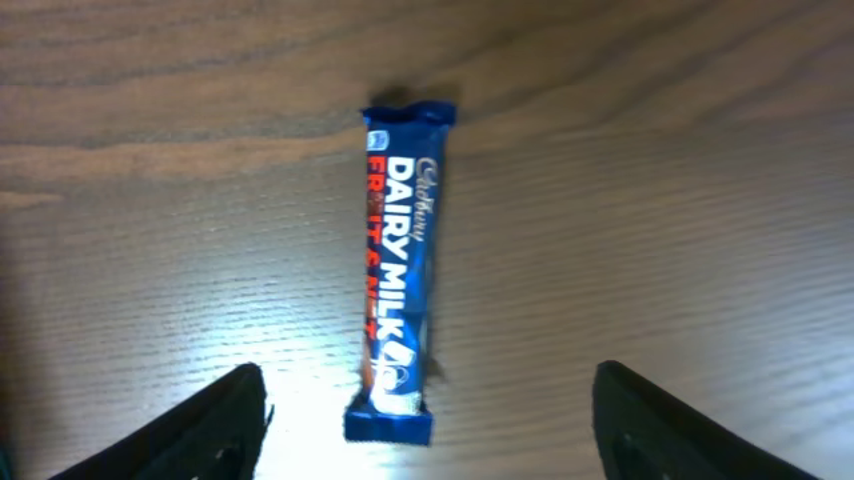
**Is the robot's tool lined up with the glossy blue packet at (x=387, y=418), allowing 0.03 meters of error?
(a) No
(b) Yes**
a

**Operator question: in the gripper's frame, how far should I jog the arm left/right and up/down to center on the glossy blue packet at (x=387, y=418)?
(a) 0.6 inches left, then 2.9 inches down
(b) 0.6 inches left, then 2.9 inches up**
a

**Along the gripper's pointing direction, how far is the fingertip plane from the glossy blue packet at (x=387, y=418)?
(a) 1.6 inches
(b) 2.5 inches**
b

